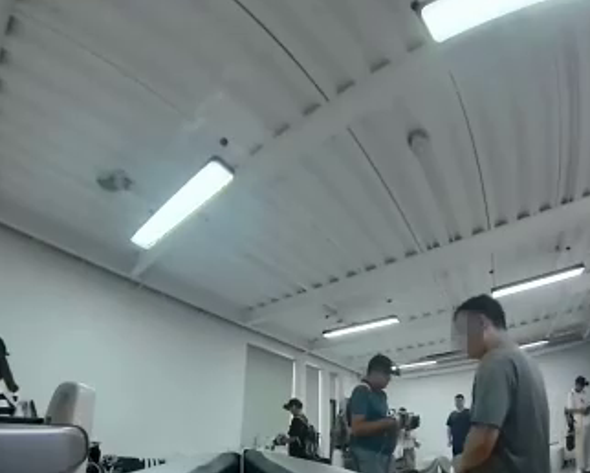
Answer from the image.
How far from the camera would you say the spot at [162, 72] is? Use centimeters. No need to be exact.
168 cm

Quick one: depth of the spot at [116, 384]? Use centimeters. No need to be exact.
258 cm

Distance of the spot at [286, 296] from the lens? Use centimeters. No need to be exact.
418 cm

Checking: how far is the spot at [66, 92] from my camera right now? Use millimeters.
1594 mm

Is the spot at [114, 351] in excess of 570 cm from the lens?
no

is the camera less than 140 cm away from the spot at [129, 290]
no

